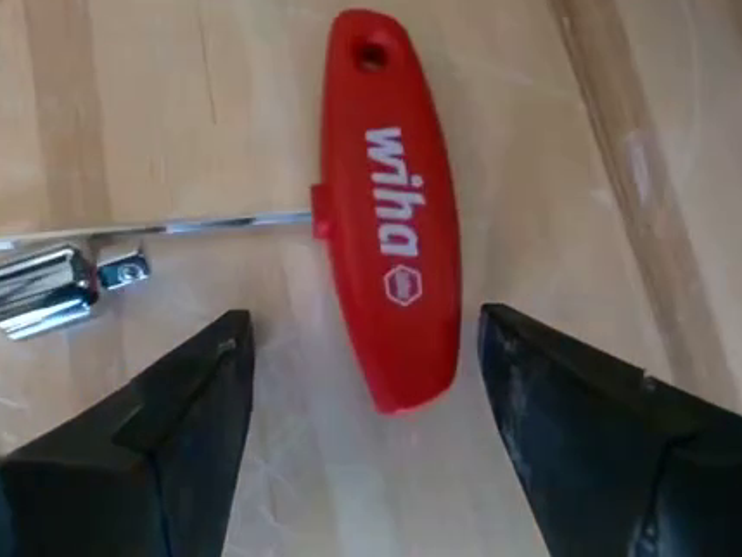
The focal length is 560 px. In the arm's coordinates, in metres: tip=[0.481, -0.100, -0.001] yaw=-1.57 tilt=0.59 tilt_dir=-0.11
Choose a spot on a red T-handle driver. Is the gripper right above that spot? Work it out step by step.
Red T-handle driver: at (393, 210)
Going straight down, the gripper lands at: (362, 338)
Error right in the picture ≈ 0.003 m
Error up in the picture ≈ 0.021 m
Picture right, in the arm's axes = (cos(yaw), sin(yaw)) = (cos(-1.57), sin(-1.57)) = (0.001, -1.000)
Picture up, in the arm's axes = (-sin(yaw), cos(yaw)) = (1.000, 0.001)
Move = error right * picture right + error up * picture up = 0.003 * (0.001, -1.000) + 0.021 * (1.000, 0.001) = (0.021, -0.003) m
Goal = tip + move = (0.481, -0.100) + (0.021, -0.003) = (0.502, -0.103) m
Distance to move = sqrt(0.021^2 + (-0.003)^2) = 0.021 m
Lined up (within 0.02 m)? 0.021 >= 0.02, so no
